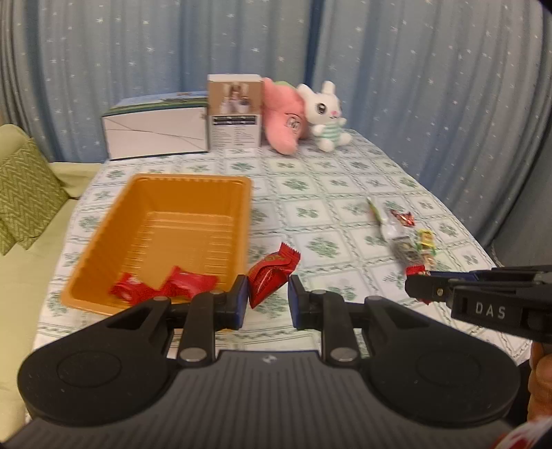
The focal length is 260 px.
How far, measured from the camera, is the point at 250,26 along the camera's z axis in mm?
684

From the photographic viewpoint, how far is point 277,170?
57.2 centimetres

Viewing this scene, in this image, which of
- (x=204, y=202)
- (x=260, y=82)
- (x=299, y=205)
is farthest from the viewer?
(x=260, y=82)

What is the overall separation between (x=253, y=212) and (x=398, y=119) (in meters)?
0.78

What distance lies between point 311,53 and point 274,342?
32.14 inches

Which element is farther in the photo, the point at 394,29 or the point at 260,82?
the point at 394,29

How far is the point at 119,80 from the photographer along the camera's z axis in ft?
2.57

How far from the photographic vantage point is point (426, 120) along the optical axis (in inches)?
32.69

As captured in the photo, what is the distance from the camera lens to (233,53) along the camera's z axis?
75.5 cm

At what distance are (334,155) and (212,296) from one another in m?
0.63

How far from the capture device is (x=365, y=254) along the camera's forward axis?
39.2 centimetres

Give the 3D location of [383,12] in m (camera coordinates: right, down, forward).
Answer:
(0.396, -0.716, 0.612)

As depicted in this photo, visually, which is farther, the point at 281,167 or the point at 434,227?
the point at 281,167

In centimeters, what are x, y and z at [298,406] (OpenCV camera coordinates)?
(0.6, 3.9, 4.3)

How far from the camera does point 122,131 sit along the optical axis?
533 mm

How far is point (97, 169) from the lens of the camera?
89.4 cm

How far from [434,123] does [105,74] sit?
4.414 feet

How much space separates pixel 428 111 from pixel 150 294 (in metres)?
1.06

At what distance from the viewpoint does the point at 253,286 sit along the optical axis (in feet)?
0.47

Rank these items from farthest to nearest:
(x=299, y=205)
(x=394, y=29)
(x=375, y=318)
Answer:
(x=394, y=29)
(x=299, y=205)
(x=375, y=318)

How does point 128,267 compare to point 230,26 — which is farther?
point 230,26

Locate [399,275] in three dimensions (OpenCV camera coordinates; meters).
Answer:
(0.204, 0.089, 0.359)

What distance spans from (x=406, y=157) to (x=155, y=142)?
3.082 feet
